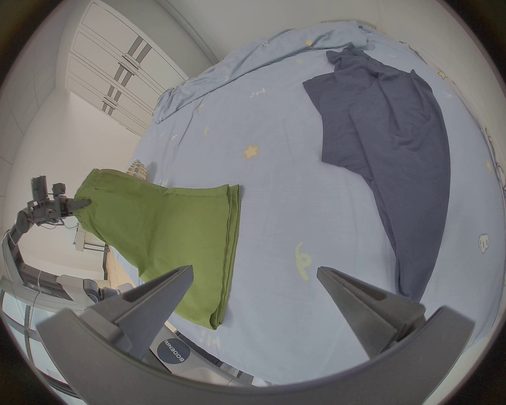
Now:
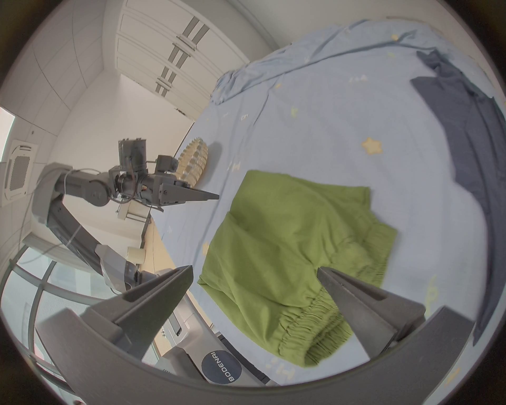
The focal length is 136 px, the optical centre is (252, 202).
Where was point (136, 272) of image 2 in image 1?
[98, 288]
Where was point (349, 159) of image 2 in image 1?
[233, 165]
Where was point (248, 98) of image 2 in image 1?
[180, 118]
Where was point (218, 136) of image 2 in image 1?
[155, 156]
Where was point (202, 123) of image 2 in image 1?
[144, 142]
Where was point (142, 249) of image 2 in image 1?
[106, 280]
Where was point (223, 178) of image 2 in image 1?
hidden
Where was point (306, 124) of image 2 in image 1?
[211, 141]
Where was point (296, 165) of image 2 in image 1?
[200, 176]
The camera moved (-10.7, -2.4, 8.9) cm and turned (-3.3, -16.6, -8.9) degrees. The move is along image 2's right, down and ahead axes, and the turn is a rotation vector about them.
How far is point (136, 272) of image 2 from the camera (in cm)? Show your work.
In image 1: (98, 288)
Lens distortion: too large to triangulate
Depth ≈ 32.7 cm
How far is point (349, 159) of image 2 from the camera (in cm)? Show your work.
In image 1: (233, 165)
Lens distortion: too large to triangulate
Depth ≈ 19.4 cm
